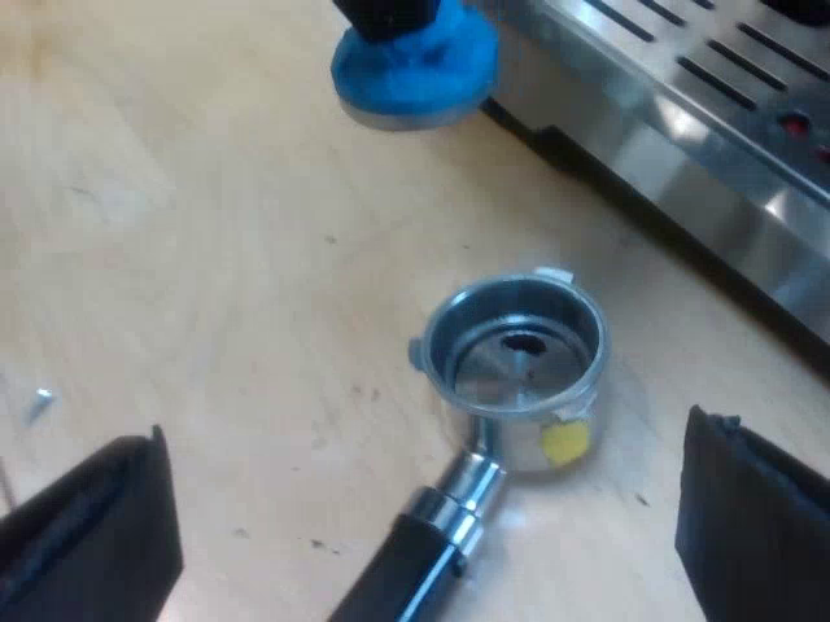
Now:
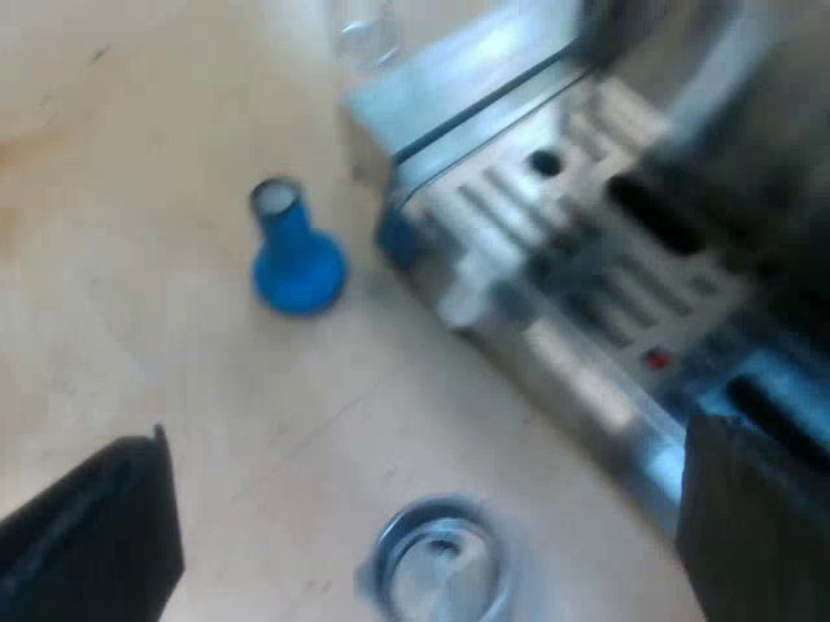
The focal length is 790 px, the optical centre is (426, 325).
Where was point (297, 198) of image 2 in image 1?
out of view
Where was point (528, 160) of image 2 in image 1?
out of view
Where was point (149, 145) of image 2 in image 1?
out of view
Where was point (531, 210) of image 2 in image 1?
out of view
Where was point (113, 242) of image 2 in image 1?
[133, 66]
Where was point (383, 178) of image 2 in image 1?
out of view
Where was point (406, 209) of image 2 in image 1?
out of view
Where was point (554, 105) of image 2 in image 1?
out of view
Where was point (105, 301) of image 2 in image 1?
[117, 117]
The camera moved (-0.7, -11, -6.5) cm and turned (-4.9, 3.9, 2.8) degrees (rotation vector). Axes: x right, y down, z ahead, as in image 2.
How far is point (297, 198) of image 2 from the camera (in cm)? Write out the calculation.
Same point in image 1: out of view, so can't triangulate
Estimated depth ≈ 35.8 cm
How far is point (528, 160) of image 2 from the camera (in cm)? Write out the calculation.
Same point in image 1: out of view, so can't triangulate
Estimated depth ≈ 38.2 cm
